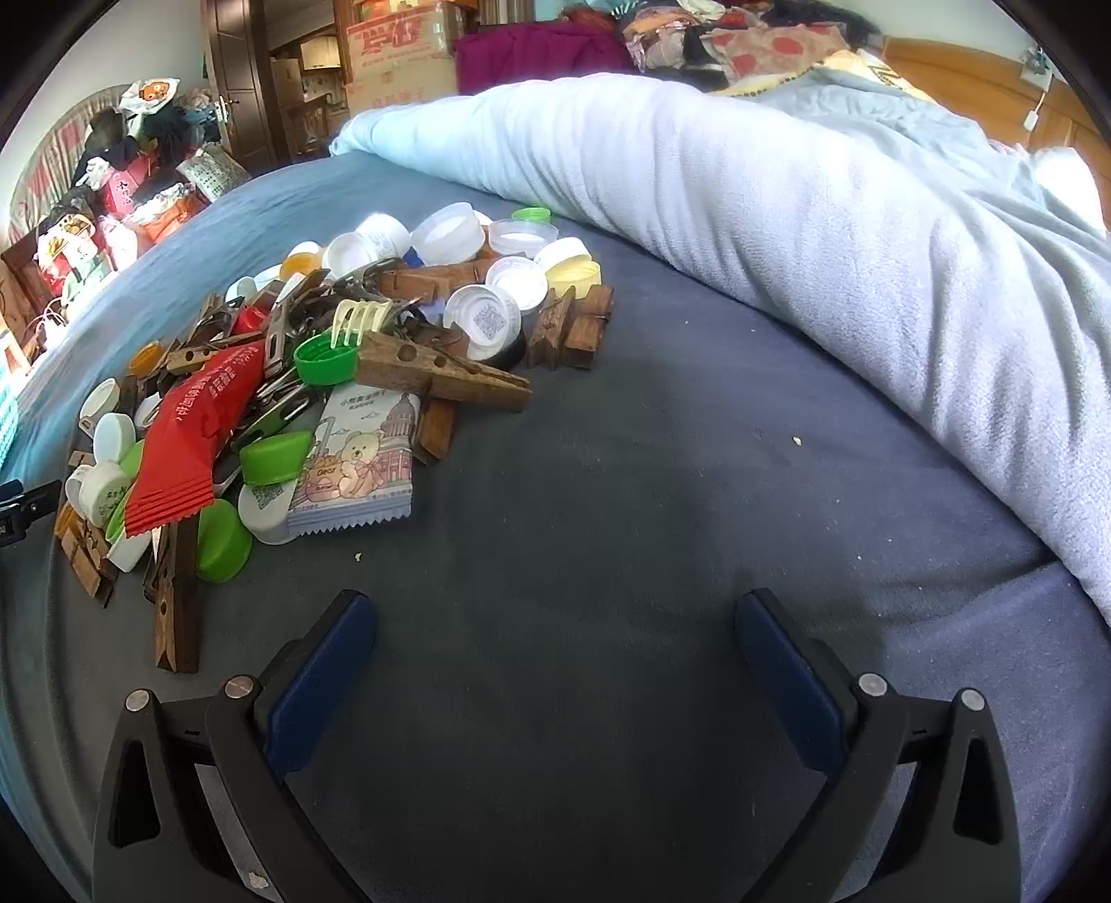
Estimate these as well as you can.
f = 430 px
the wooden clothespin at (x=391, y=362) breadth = 1.5 cm
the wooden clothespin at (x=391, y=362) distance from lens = 12.1 cm
